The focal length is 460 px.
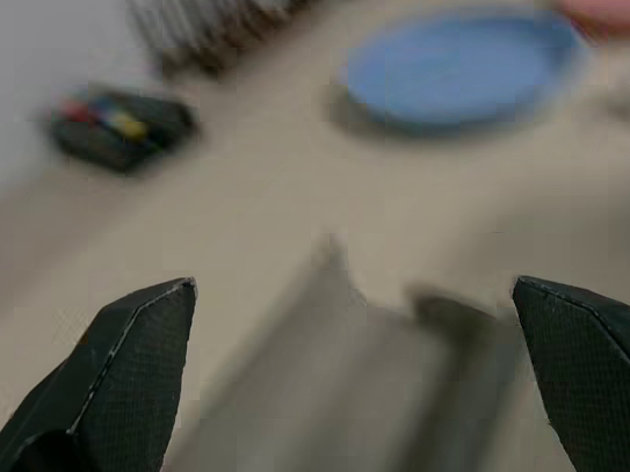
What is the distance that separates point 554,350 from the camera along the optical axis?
0.086 meters

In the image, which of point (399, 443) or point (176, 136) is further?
point (176, 136)

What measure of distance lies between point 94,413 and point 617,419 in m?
0.074

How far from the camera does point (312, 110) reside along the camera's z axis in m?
0.473

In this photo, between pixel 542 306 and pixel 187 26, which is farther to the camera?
pixel 187 26

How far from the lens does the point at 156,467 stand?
7.4 centimetres

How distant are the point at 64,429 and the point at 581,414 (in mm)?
79

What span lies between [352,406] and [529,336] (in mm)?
134

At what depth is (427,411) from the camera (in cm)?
20.2

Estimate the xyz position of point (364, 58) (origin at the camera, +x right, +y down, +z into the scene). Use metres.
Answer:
(0.050, -0.177, 0.463)

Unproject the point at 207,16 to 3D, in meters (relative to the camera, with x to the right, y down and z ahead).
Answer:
(-0.146, -0.298, 0.628)

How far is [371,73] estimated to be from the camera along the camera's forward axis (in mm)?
450

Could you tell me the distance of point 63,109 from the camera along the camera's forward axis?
20.35 inches

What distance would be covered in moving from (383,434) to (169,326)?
14.5 cm

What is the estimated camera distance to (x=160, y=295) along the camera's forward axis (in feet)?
0.279

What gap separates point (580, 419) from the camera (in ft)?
0.249

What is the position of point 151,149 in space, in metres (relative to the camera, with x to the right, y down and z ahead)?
(-0.161, -0.086, 0.452)

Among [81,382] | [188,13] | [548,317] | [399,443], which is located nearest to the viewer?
[81,382]

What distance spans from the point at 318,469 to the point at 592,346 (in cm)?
15.3

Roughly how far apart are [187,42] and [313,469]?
578 mm

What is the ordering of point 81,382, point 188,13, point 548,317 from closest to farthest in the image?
1. point 81,382
2. point 548,317
3. point 188,13

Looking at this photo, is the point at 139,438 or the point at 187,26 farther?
the point at 187,26

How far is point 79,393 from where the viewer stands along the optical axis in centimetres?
5.9
